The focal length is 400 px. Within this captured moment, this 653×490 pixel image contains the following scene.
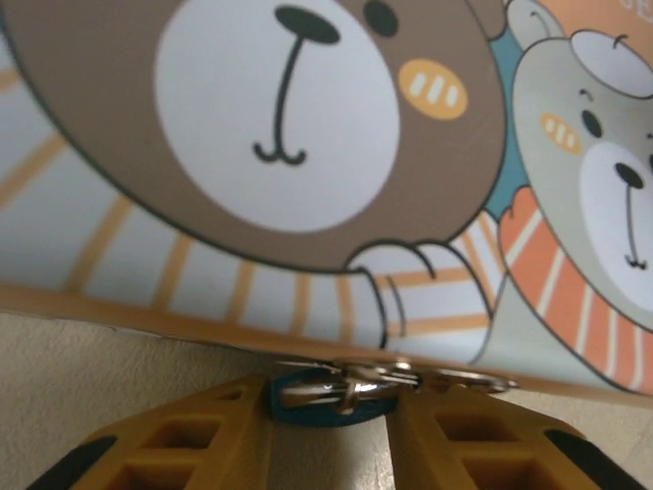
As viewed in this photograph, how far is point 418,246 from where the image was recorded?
0.153 ft

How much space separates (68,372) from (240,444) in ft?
0.150

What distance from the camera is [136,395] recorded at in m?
0.087

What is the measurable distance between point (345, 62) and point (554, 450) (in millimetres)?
62

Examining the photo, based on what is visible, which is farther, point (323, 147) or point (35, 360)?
point (35, 360)

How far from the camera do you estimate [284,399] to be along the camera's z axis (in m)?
0.072

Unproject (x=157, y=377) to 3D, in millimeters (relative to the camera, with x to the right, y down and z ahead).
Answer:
(-37, 31, 90)

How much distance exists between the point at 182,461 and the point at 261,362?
41 millimetres

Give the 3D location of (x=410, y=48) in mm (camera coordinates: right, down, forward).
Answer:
(12, -27, 54)

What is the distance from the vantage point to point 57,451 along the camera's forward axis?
0.079 metres

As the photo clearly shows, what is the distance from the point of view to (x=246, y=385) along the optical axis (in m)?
0.083

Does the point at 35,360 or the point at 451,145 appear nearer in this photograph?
the point at 451,145

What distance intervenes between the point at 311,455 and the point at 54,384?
0.198ft

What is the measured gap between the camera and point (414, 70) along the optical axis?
0.054 metres

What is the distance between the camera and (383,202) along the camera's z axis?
0.047 metres

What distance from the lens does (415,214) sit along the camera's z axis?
4.8 cm

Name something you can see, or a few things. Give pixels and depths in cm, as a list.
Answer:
- padlock (306, 405): 7.2 cm
- orange box (286, 152): 4.4 cm
- silvery shackle (341, 386): 6.8 cm

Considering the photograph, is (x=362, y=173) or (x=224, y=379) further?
(x=224, y=379)
